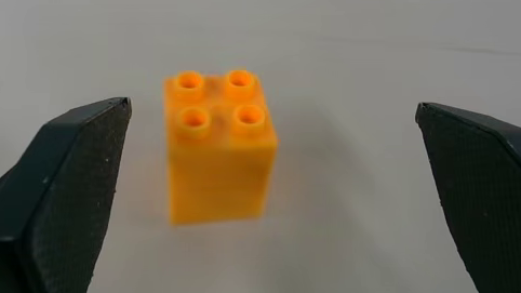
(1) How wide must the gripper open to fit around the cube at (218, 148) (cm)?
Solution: 3.1 cm
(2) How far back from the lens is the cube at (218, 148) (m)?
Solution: 0.123 m
